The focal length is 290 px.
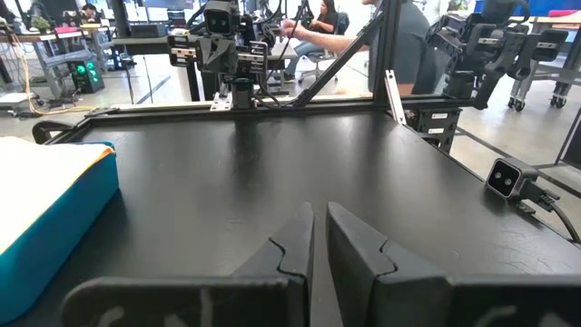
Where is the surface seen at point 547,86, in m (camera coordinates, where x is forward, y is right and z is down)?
(4.297, 3.780, -1.178)

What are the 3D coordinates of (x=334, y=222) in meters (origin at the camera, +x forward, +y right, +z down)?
(0.089, 0.013, 0.017)

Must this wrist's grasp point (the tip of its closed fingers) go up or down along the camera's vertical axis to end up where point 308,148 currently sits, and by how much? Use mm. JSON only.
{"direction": "up", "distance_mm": 54}

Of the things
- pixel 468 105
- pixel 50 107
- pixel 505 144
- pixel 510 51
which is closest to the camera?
pixel 510 51

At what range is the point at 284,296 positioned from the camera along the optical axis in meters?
0.04

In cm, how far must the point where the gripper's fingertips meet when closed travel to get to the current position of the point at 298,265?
4.8

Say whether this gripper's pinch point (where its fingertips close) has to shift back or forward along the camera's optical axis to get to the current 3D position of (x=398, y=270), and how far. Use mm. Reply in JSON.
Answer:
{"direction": "back", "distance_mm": 51}

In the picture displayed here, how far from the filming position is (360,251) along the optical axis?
0.07 m

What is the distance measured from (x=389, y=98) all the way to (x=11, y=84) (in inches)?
204.36

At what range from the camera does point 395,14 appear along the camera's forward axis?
686 millimetres

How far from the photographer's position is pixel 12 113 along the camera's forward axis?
138.51 inches

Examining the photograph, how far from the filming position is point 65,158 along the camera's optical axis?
0.36 m

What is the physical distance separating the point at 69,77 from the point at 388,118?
5006mm

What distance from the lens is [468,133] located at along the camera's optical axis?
2775mm

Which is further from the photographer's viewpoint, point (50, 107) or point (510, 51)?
point (50, 107)

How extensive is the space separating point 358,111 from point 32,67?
5.05 meters

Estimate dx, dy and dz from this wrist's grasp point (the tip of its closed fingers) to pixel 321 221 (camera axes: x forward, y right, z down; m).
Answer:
(0.271, 0.028, 0.052)

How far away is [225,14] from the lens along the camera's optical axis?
20.70 inches

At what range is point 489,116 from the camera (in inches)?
126.09

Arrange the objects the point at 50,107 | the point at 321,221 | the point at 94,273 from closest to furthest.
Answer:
the point at 94,273
the point at 321,221
the point at 50,107

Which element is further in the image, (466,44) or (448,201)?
(466,44)

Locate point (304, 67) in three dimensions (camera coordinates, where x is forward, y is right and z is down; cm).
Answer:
(409.1, 16.6, -137.5)

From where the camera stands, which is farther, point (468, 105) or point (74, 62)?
point (74, 62)

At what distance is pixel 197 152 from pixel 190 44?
0.20 metres

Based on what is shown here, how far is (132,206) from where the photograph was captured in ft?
1.34

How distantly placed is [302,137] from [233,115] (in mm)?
216

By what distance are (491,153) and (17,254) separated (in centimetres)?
290.4
